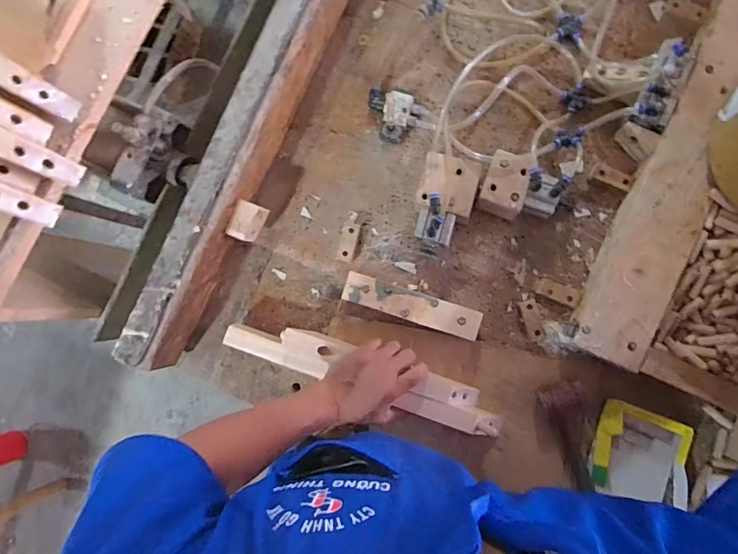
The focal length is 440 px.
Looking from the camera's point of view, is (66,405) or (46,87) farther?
(66,405)

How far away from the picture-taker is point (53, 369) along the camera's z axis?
1.673m

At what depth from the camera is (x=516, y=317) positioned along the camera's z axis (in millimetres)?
677

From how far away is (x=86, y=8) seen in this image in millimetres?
601

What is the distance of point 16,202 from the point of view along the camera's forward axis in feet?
1.803

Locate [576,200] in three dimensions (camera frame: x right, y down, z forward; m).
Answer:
(0.326, -0.120, 0.670)

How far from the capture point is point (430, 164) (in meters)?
0.637

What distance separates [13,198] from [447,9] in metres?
0.659

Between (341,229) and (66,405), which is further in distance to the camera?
(66,405)

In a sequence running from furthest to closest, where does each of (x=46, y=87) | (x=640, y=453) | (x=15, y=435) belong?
(x=15, y=435)
(x=640, y=453)
(x=46, y=87)

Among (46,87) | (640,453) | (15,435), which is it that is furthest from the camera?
(15,435)

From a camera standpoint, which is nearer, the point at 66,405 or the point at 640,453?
the point at 640,453

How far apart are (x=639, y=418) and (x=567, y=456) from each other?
123 millimetres

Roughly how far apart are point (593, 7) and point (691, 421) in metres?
0.662

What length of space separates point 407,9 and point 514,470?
761mm

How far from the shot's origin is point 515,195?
62.2 centimetres

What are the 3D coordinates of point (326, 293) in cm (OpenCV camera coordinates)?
(-6.7, 2.7, 72.2)

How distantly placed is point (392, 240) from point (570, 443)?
410mm

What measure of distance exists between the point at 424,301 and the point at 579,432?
30.6cm

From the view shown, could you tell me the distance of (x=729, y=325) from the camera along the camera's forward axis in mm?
594

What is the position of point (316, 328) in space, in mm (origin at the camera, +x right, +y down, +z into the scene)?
(-83, 83, 724)

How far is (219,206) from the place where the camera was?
66.7 centimetres

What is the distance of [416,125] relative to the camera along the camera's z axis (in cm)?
70.5
